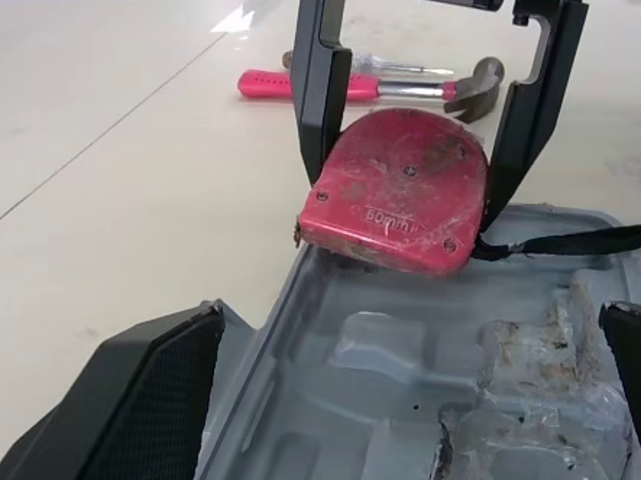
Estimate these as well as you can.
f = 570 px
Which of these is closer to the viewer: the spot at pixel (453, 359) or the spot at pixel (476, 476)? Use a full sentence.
Between the spot at pixel (453, 359) and the spot at pixel (476, 476), the one closer to the camera is the spot at pixel (476, 476).

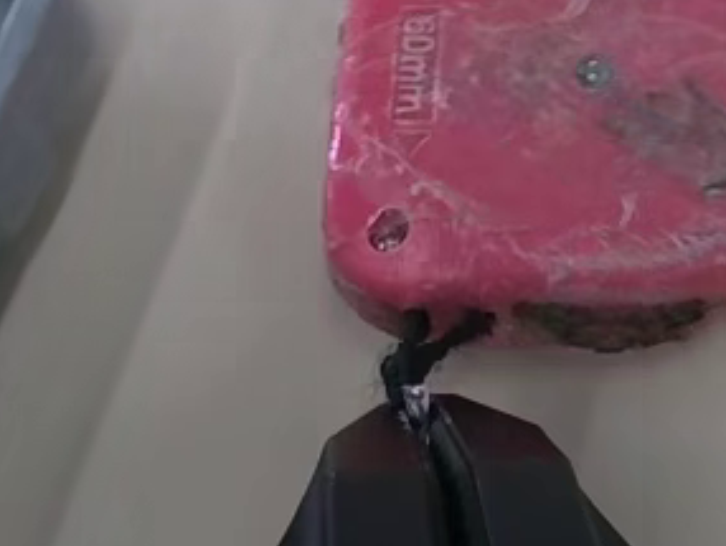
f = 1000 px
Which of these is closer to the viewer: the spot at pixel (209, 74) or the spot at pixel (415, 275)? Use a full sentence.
Between the spot at pixel (209, 74) and the spot at pixel (415, 275), the one closer to the camera is the spot at pixel (415, 275).

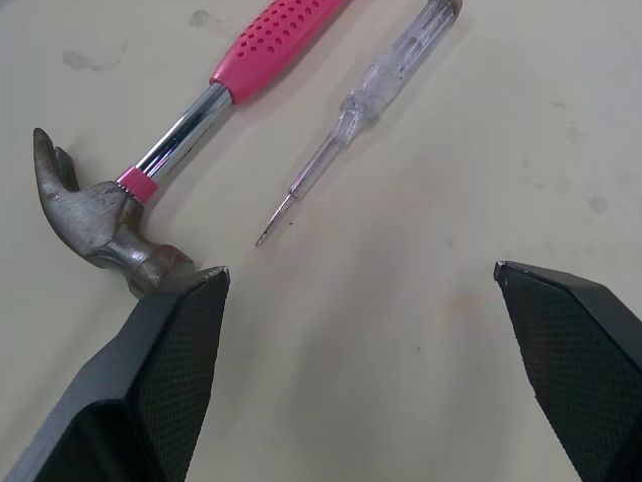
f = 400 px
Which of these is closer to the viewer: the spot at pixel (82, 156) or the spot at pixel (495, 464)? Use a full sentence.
Between the spot at pixel (82, 156) and the spot at pixel (495, 464), the one closer to the camera is the spot at pixel (495, 464).

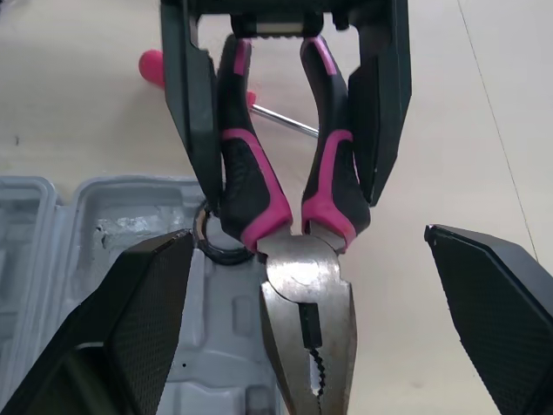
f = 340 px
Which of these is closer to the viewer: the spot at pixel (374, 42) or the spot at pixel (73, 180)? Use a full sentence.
Between the spot at pixel (374, 42) and the spot at pixel (73, 180), the one closer to the camera is the spot at pixel (374, 42).

